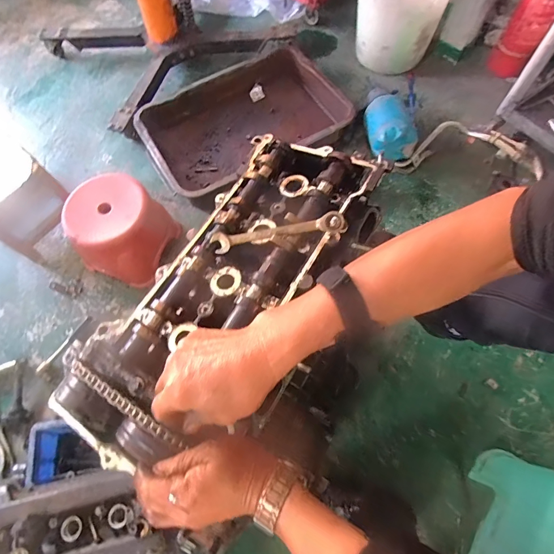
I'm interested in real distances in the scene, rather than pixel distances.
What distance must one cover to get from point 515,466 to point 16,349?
1203mm

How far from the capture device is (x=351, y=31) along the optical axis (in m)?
1.329

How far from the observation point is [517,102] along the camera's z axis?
1.068m

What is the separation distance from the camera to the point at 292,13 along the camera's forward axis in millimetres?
1325

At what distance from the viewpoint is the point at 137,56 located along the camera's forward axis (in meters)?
1.330

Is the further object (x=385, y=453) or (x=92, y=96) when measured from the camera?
(x=92, y=96)

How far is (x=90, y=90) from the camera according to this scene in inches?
51.52

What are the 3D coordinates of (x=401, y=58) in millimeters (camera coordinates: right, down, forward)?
(431, -760, 1256)

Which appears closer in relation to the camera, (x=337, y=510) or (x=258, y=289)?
(x=258, y=289)

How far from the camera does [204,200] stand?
1.084 metres

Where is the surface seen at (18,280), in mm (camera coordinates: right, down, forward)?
(-758, 9, 1015)

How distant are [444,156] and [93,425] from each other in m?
1.180

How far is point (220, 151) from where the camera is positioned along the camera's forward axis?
1.335 m

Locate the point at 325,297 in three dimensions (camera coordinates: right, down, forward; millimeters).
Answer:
(39, 17, 292)

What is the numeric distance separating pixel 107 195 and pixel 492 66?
139.0 cm

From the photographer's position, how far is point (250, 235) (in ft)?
1.503

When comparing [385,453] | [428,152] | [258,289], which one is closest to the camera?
[258,289]

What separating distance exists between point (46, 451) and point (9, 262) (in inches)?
22.90

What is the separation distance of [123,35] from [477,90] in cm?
134.2

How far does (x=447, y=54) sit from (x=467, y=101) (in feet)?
0.580

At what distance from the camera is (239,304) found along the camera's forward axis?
413mm

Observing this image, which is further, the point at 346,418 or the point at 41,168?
the point at 41,168

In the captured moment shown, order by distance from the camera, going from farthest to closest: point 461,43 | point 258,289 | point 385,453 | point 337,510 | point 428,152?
point 461,43 > point 428,152 > point 385,453 > point 337,510 > point 258,289
